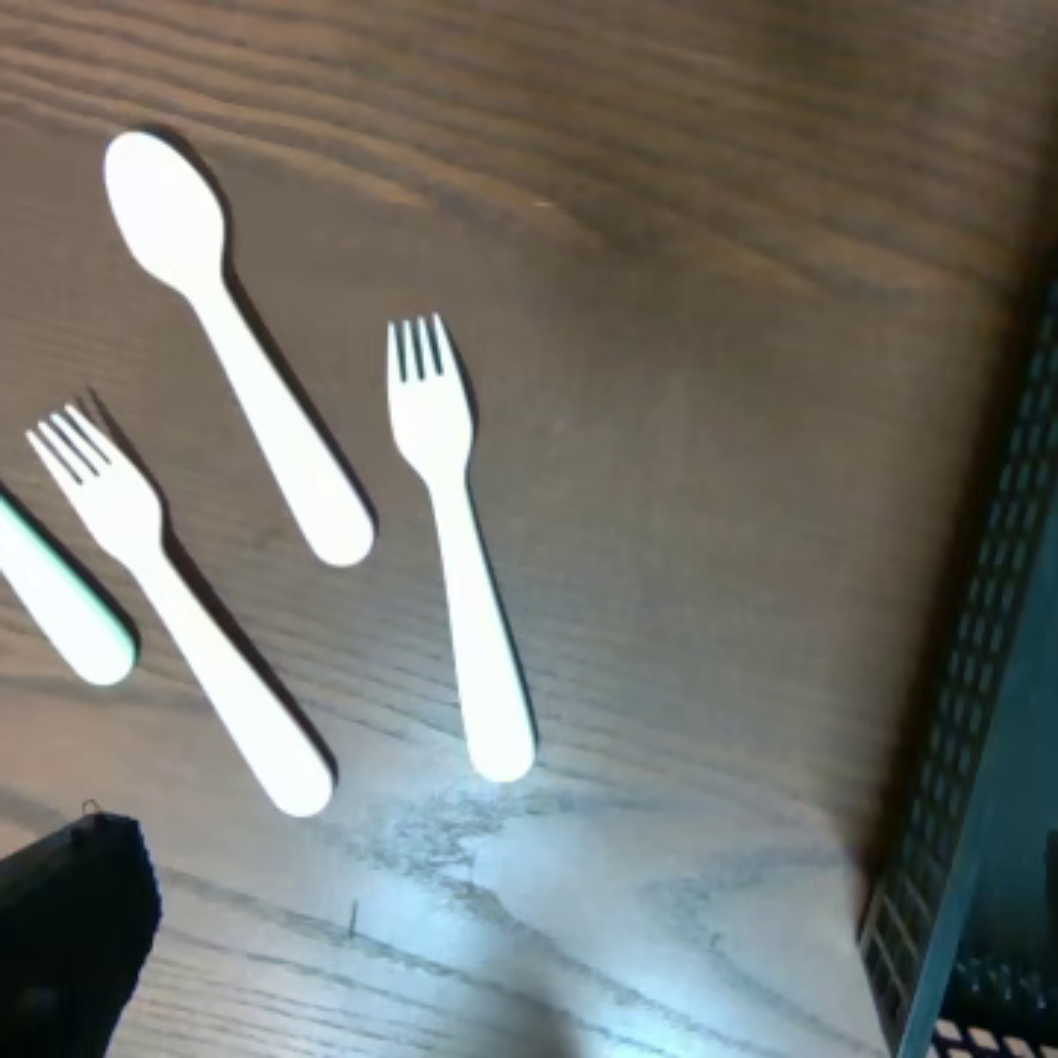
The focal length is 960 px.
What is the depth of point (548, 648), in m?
0.329
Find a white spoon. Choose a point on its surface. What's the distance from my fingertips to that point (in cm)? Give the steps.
Where the fingertips would meet: pixel (574, 868), depth: about 9.5 cm
White spoon: pixel (239, 336), depth: about 32.4 cm
Ahead = object depth - fingertip depth = 32.4 - 9.5 = 22.9 cm
Right of the fingertips: about -11.6 cm
Down from the fingertips: about -10.0 cm
Distance = sqrt(ahead^2 + right^2 + down^2) = sqrt(22.9^2 + (-11.6)^2 + (-10.0)^2) = 27.5 cm
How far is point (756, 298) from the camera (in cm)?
32.5
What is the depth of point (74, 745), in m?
0.333
